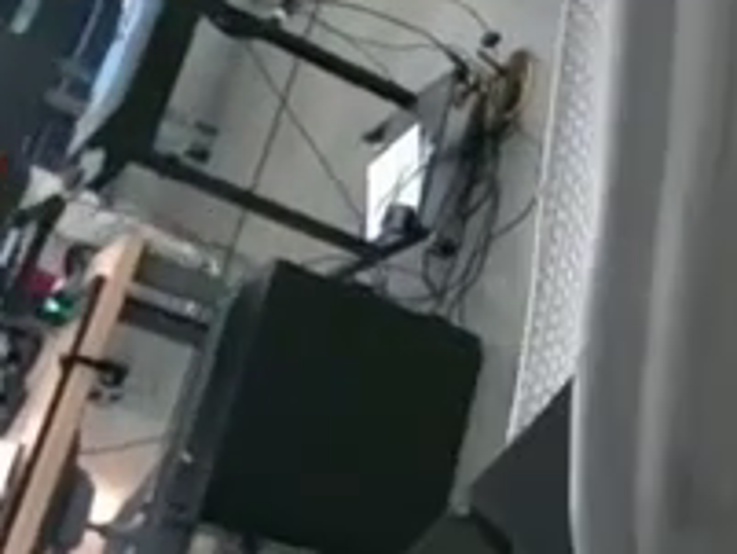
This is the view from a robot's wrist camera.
| the spot at x=625, y=497 depth | 6.4cm |
| the spot at x=606, y=401 range from camera | 6.4cm |
| camera-to-spot at x=643, y=185 distance | 6.1cm |
